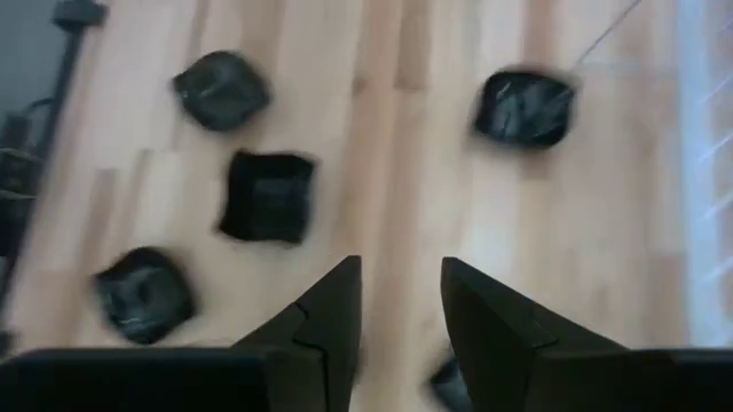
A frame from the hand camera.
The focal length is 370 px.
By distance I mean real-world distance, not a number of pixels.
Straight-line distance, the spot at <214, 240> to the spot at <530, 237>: 306mm.
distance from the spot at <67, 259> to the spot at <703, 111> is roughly 651mm
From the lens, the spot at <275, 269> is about 363mm away.
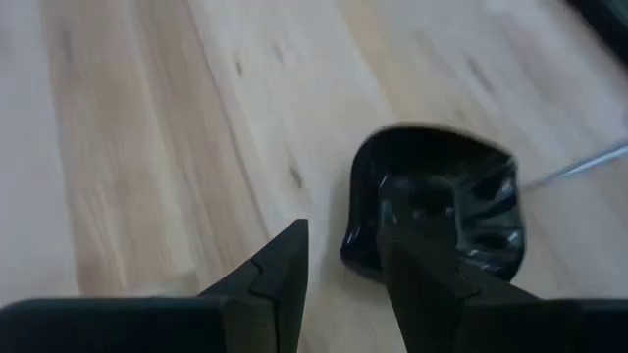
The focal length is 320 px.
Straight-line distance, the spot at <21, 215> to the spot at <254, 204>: 98mm.
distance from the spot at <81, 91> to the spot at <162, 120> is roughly 41mm
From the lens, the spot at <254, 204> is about 159mm away.
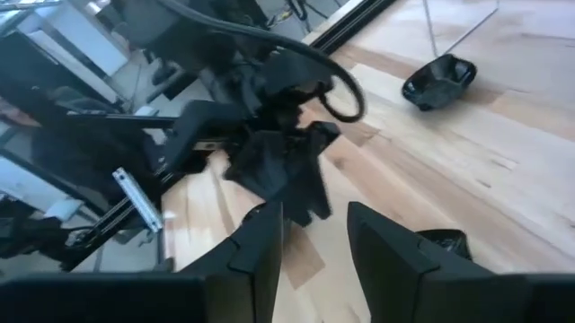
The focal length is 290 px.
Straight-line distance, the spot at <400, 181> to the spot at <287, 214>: 165mm.
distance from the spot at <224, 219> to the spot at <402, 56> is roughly 401mm
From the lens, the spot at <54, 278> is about 36mm away.
